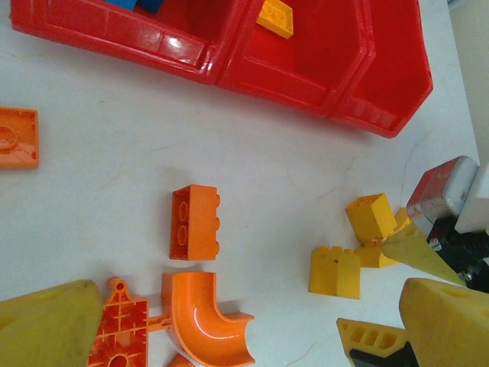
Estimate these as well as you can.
How far ahead of the fingertips is the small orange square at (19, 135), measured along the gripper's pointing direction? Roughly is fine.
9 cm
How far ahead of the fingertips is the block at (335, 267), measured along the gripper's pointing direction? Roughly is fine.
13 cm
How far ahead of the fingertips is the curved orange lego at (211, 336), measured along the gripper's pointing direction? Roughly is fine.
7 cm
In gripper terms, how much left/right and up/down until the tool tip points at the curved orange lego at (211, 336)? Roughly is fine.
2 cm left; 11 cm down
sideways offset the small orange square at (19, 135) vs gripper
Roughly is fine.
13 cm left
